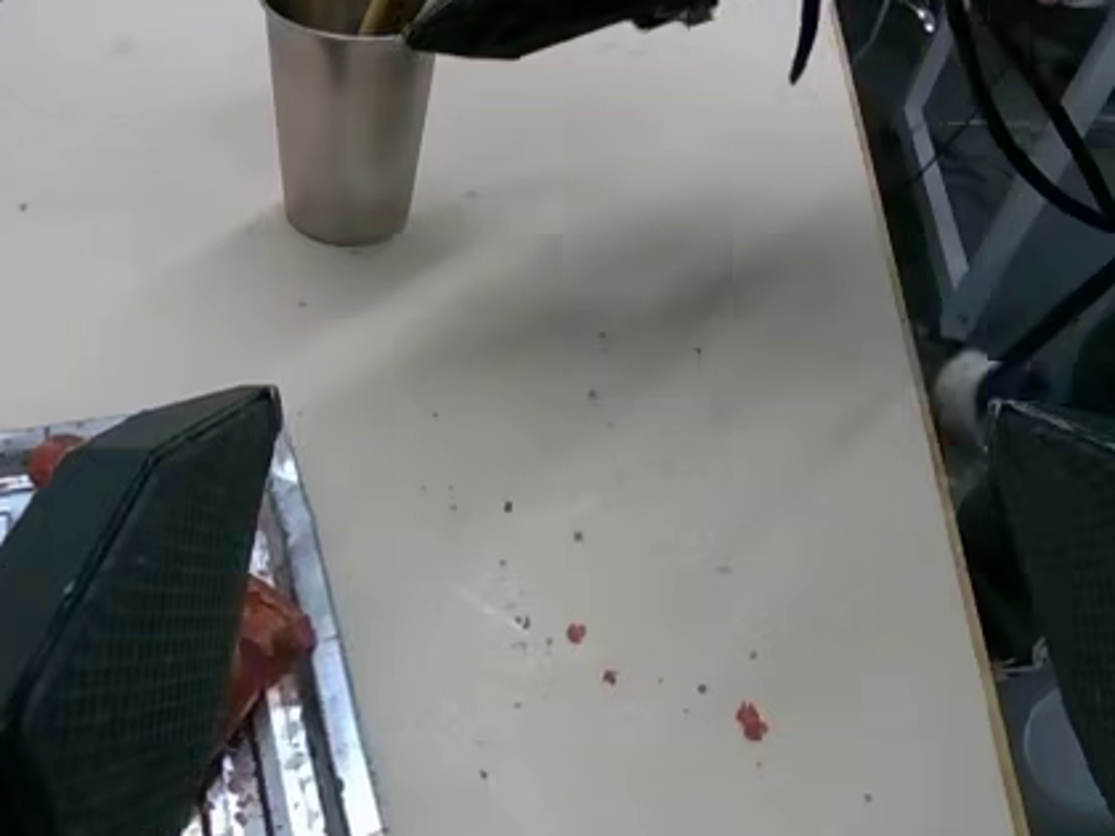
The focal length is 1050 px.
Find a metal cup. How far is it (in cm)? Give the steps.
Pixel: (346, 88)
Opposite edges: (276, 111), (429, 94)
Apparent span = √((429 - 276)² + (111 - 94)²) = 154 px
Physical span ≈ 5.3 cm
Depth = focal length · physical span / apparent span = 1050 · 5.3 / 154 = 36.1 cm
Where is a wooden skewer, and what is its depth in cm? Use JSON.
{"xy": [378, 22], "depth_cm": 35.5}
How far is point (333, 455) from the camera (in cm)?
30.6
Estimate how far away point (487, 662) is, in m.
0.265
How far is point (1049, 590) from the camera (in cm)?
9.0
